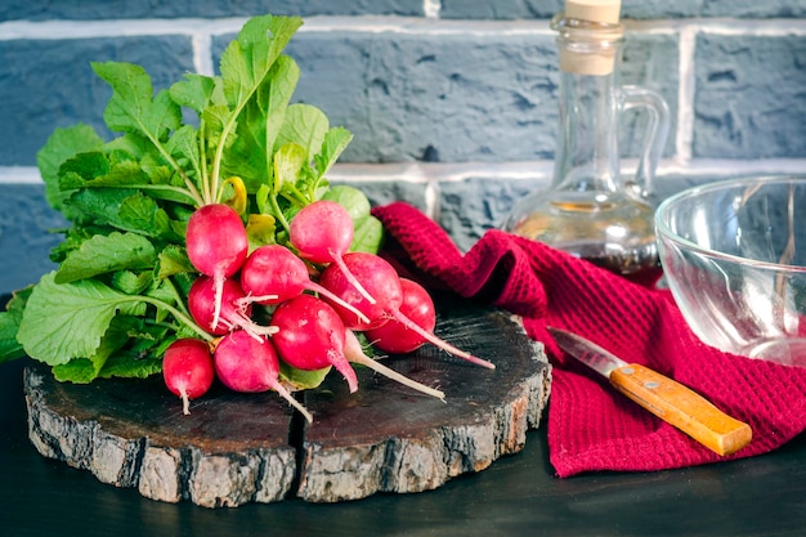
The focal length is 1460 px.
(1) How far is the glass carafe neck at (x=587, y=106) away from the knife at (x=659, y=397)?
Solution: 7.8 in
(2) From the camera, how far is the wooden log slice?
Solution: 25.1 in
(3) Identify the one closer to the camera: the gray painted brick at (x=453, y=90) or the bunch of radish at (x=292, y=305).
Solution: the bunch of radish
